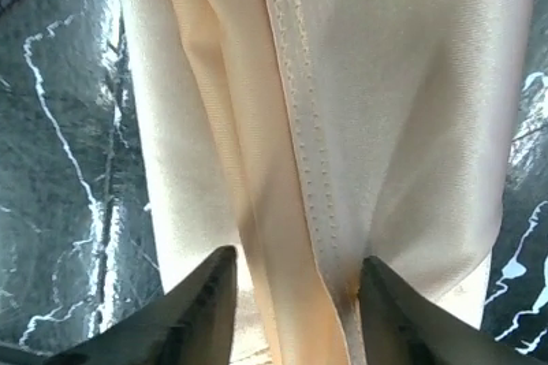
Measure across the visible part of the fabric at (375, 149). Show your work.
True span ≈ 9.5 cm
Edges: (144, 149), (507, 149)
Span in pixels = 507 − 144 = 363 px
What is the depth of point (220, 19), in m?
0.122
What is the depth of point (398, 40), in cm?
12.4
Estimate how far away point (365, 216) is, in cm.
14.2
